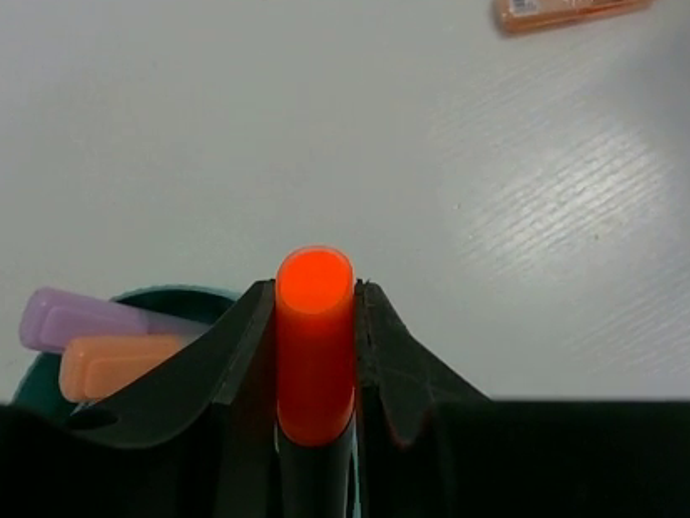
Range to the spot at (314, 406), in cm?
13.8
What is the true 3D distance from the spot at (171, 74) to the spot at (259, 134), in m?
0.066
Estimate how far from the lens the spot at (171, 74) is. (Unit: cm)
37.2
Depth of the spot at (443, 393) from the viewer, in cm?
8.4
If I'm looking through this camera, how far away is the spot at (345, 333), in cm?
13.0
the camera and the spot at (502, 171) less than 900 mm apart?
Yes
